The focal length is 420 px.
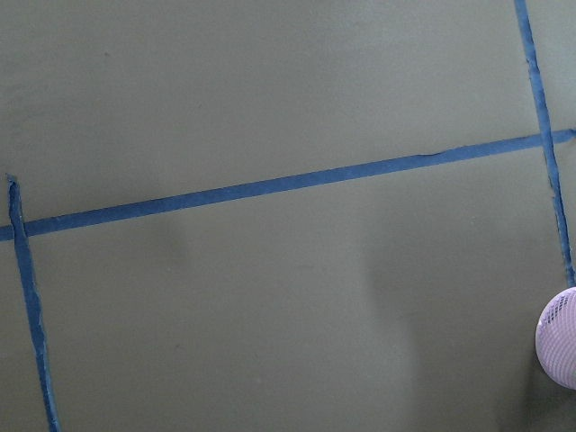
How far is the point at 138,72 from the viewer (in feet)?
0.977

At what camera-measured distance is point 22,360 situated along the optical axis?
0.933 feet

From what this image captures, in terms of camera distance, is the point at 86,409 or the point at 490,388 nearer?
the point at 86,409

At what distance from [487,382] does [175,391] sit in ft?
0.783

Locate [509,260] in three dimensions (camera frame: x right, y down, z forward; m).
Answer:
(0.176, 0.034, 0.333)

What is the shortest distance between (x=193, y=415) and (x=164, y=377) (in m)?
0.034

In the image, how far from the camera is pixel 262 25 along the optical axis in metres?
0.310

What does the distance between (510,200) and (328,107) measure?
0.164 meters

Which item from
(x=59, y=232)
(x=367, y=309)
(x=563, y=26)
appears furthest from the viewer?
(x=563, y=26)

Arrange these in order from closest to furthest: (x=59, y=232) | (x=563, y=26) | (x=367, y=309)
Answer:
(x=59, y=232)
(x=367, y=309)
(x=563, y=26)

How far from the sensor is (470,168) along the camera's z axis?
33.0 cm

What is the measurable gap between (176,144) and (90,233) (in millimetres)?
87

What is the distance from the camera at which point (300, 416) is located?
30.9cm

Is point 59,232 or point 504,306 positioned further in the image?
point 504,306

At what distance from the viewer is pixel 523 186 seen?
33.5 cm

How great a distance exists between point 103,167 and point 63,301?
3.79 inches

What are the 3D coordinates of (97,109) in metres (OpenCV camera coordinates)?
(-0.134, -0.077, 0.294)

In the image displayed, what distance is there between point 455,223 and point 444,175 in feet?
0.126

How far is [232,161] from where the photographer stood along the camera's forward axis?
0.306 metres

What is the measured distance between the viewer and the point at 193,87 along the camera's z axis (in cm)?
30.3

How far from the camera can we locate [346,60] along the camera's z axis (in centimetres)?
31.8

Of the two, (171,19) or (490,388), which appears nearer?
(171,19)

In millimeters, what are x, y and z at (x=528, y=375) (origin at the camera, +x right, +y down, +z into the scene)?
(192, 126, 333)
